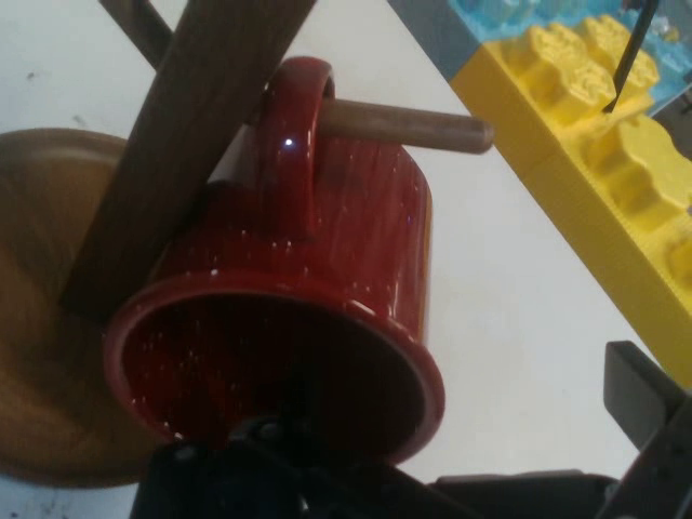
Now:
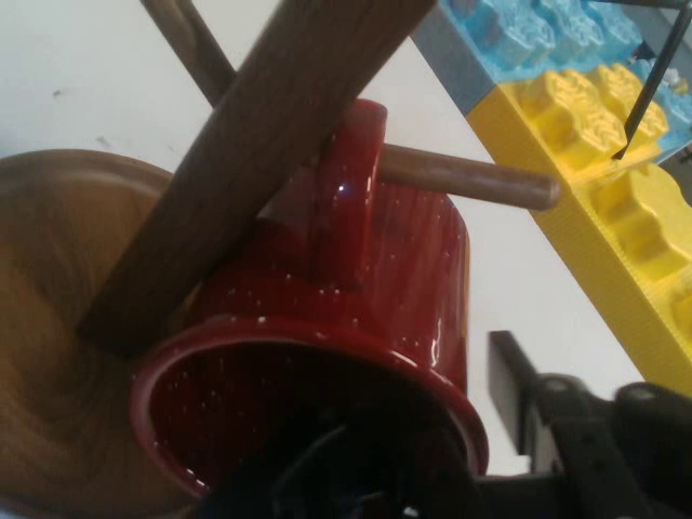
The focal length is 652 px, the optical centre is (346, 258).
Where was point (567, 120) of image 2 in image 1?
[554, 75]
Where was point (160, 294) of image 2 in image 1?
[131, 260]
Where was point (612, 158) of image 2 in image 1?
[602, 111]
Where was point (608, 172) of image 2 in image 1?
[598, 126]
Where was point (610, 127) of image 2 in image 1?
[598, 79]
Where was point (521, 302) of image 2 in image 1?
[505, 256]
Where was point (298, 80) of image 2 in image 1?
[230, 37]
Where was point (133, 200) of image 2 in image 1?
[108, 175]
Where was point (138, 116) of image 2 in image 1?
[112, 93]
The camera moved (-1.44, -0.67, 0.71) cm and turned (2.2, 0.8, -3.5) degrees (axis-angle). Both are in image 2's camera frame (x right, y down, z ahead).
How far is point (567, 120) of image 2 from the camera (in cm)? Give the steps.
Same point in image 1: (554, 75)
Lens distortion: small
Without the rotation = (554, 75) rotated by (-2.2, -0.8, 3.5) degrees = (552, 115)
Parallax in x = 552 - 567 = -15 px
Pixels from centre = 552 - 346 = 206 px
Depth = (focal length * move right - pixels from centre * move ahead) / parallax = (652 * (-1.44) - 206 * 0.71) / (-15) = (-938.88 - 146.26) / (-15) = -1085.14 / (-15) = 72.3 cm
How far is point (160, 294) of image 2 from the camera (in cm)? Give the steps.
Same point in image 1: (131, 260)
Lens distortion: small
Without the rotation = (131, 260) rotated by (-2.2, -0.8, 3.5) degrees = (120, 272)
Parallax in x = 120 - 160 = -40 px
Pixels from centre = 120 - 346 = -226 px
Depth = (focal length * move right - pixels from centre * move ahead) / parallax = (652 * (-1.44) - (-226) * 0.71) / (-40) = (-938.88 - (-160.46)) / (-40) = -778.42 / (-40) = 19.5 cm
